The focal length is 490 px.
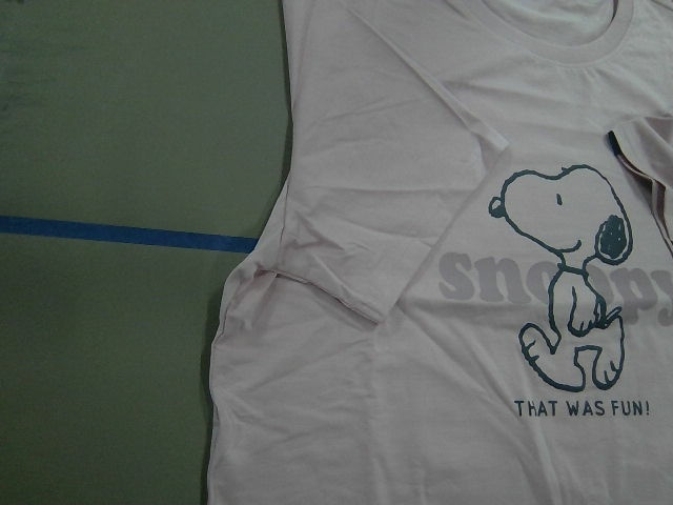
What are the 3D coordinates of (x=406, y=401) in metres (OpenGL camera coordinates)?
(0.044, -0.093, -0.311)

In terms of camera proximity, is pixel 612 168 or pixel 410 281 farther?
pixel 612 168

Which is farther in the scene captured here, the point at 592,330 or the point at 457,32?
the point at 457,32

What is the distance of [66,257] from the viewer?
285 mm

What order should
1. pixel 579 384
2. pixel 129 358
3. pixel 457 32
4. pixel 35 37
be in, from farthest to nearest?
1. pixel 457 32
2. pixel 579 384
3. pixel 35 37
4. pixel 129 358

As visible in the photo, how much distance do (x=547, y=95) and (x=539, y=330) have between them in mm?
189

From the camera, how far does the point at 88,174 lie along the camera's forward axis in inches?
11.74

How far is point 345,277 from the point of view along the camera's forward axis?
1.041 ft

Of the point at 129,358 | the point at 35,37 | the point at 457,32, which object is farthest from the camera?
the point at 457,32

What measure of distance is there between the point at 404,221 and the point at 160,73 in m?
0.190

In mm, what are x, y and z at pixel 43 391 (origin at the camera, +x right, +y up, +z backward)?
(-161, -75, -268)

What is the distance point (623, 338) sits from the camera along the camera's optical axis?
1.173 feet

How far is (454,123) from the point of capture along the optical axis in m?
0.365

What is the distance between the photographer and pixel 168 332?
289mm

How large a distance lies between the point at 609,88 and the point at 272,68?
0.281 meters

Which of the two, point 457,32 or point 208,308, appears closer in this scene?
point 208,308

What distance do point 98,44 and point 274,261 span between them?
0.598 feet

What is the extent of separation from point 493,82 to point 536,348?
205 millimetres

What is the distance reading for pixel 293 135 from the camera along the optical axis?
334 millimetres

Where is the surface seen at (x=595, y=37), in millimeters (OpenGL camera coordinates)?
(221, 187, -417)

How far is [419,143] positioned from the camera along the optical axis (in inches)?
13.94

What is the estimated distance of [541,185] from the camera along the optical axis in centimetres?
37.1

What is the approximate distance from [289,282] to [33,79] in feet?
0.666
